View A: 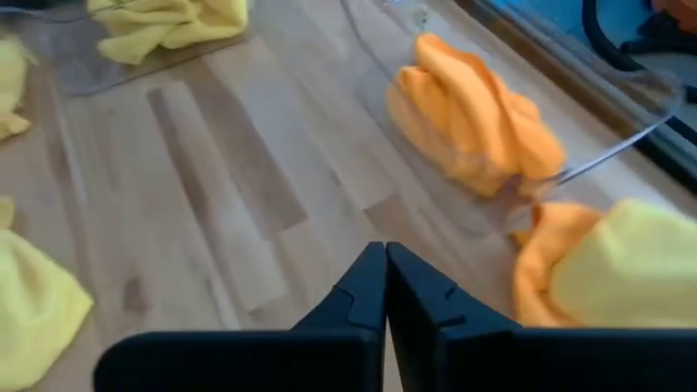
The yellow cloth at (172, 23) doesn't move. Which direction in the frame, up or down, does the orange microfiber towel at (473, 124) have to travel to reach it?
up
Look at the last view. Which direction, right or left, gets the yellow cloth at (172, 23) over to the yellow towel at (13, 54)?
left
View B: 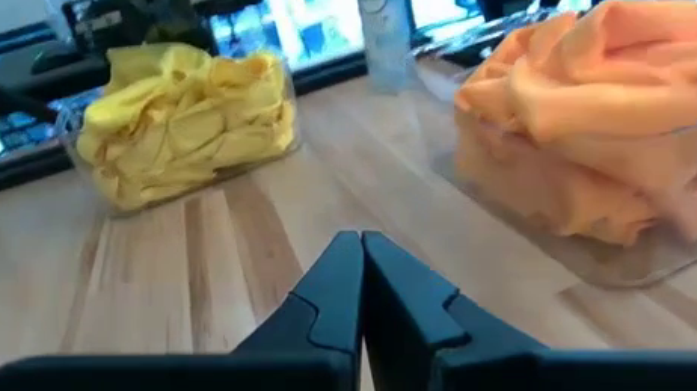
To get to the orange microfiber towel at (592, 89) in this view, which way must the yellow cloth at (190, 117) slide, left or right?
right
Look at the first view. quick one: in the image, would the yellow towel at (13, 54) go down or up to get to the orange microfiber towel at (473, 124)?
down
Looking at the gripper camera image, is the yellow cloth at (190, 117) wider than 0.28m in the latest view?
no
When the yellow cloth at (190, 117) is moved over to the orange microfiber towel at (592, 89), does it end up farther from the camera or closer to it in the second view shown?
closer
